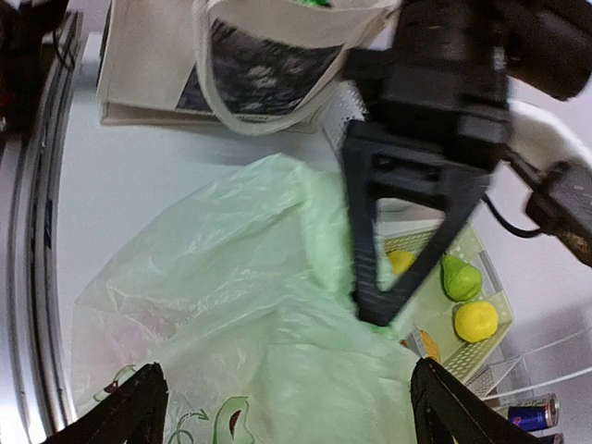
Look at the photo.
Prompt: Tell me how far the end effector's fingertips are from the bag @ (257, 60). In inches, please.
Response: 10.4 inches

Prompt: What's the forward offset of the green basket @ (430, 309) from the fingertips along the tool axis, in inches?
Response: 11.4 inches

Prompt: left or right of the jaws: the green basket @ (430, 309)
Response: right

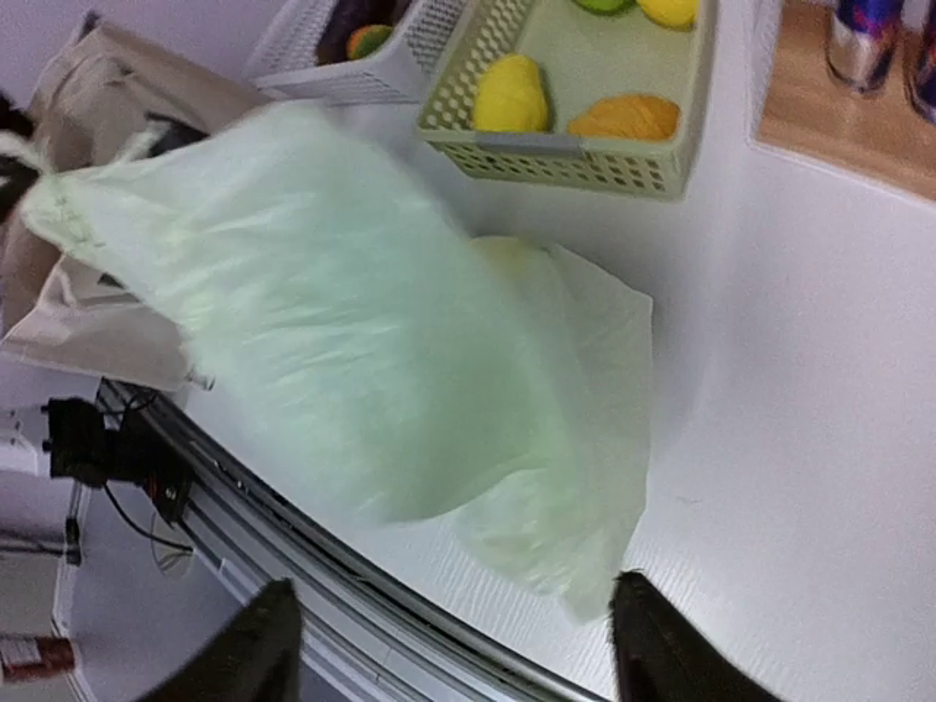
Prompt: Tell me how far the end effector's fingertips are from the bag @ (44, 288). In inches, please.
Response: 14.2 inches

